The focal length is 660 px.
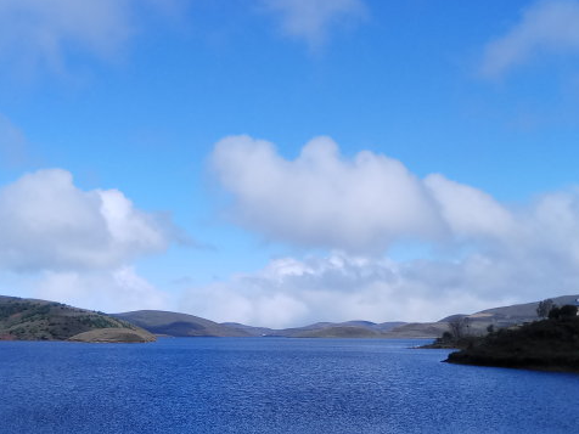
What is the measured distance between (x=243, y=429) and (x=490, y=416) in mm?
21134

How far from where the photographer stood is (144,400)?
66530 millimetres

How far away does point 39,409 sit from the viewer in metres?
58.3

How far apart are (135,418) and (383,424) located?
19665 millimetres

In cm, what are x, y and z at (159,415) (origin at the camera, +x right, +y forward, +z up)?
(-1077, 5501, -1656)

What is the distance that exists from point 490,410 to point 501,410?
37.5 inches

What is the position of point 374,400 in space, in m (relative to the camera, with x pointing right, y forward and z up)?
(8.72, 67.40, -18.99)

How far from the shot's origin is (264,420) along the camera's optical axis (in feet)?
170

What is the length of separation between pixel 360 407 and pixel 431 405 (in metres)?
6.88

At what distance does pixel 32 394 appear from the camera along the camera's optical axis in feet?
234

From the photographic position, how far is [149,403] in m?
64.3

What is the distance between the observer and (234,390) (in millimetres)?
77046

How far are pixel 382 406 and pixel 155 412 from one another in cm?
2099

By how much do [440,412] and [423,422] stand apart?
628 cm

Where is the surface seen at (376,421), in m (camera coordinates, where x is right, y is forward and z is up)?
(6.88, 51.65, -16.21)

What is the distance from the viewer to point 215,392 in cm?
7563

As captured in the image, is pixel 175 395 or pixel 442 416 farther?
pixel 175 395

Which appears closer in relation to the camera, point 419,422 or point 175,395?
point 419,422

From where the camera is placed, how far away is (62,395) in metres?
70.6

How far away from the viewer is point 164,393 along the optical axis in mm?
74590

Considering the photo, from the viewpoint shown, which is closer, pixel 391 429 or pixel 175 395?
pixel 391 429
